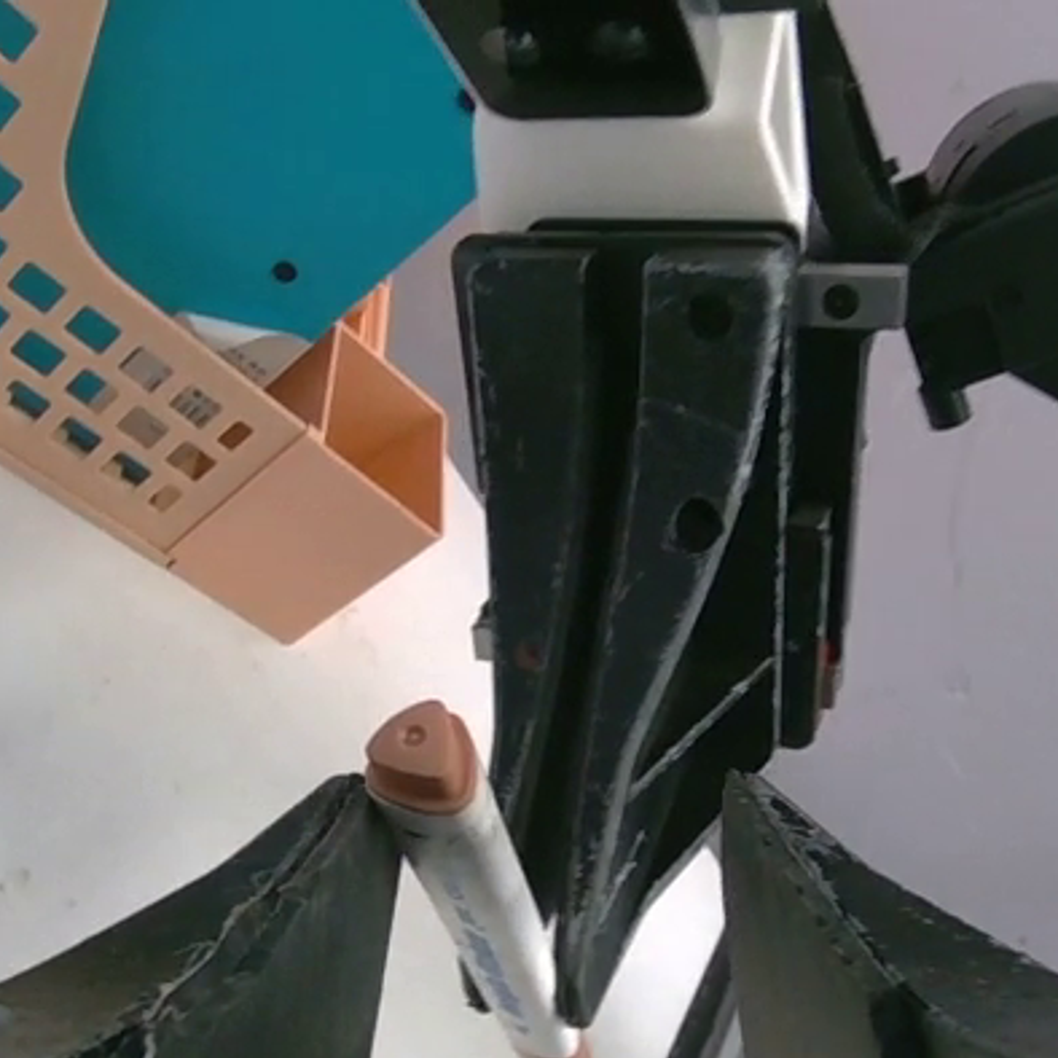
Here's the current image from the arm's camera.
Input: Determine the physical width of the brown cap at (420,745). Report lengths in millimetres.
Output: 12 millimetres.
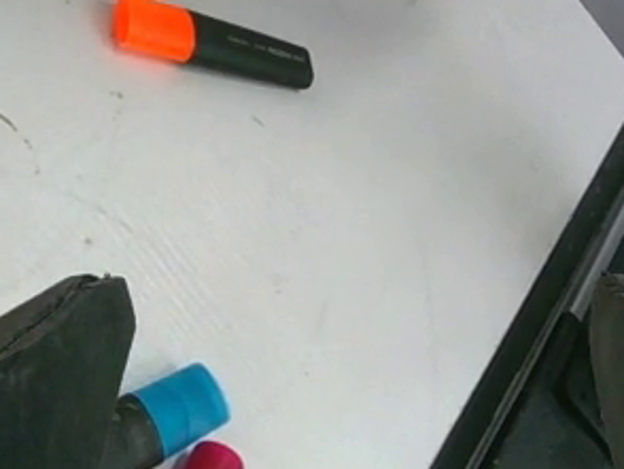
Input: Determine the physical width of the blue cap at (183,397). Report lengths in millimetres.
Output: 28 millimetres.
